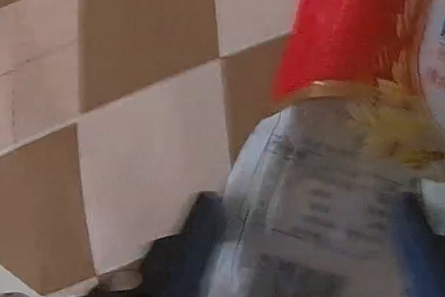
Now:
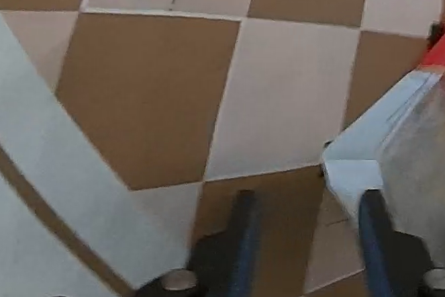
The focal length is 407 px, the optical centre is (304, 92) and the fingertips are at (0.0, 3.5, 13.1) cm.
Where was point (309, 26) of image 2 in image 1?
[153, 88]
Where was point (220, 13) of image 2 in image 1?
[54, 124]
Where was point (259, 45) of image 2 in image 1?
[103, 135]
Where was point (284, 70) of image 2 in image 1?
[138, 146]
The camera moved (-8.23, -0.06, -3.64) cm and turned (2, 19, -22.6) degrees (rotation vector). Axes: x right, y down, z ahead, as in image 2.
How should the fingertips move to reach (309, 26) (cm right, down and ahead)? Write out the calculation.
In image 1: (153, 88)
Lens distortion: small
Without the rotation = (153, 88) rotated by (-2, -19, 22.6) degrees = (-11, 3)
Disparity in x = -11 - 309 = -320 px
Pixels from centre = -11 - 304 = -315 px
Depth = (focal length * move right - pixels from centre * move ahead) / disparity = (407 * (-8.23) - (-315) * (-3.64)) / (-320) = (-3349.61 - 1146.6) / (-320) = -4496.21 / (-320) = 14.1 cm
Right of the camera = (x - centre x) * depth / focal length = (309 - 304) * 14.1 / 407 = 0.2 cm
Down from the camera = (y - centre y) * depth / focal length = (26 - 92) * 14.1 / 407 = -2.3 cm
Offset = (right, down, depth) - fingertips = (0.2, -2.3, 14.1) - (0.0, 3.5, 13.1) = (0.2, -5.8, 1.0) cm
Between the fingers? no
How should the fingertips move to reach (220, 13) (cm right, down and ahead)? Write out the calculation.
In image 1: (54, 124)
Lens distortion: too large to triangulate
Depth ≈ 11.7 cm
Right of the camera = (x - centre x) * depth / focal length = (220 - 304) * 11.7 / 407 = -2.4 cm
Down from the camera = (y - centre y) * depth / focal length = (13 - 92) * 11.7 / 407 = -2.3 cm
Offset = (right, down, depth) - fingertips = (-2.4, -2.3, 11.7) - (0.0, 3.5, 13.1) = (-2.4, -5.8, -1.4) cm
Between the fingers? no
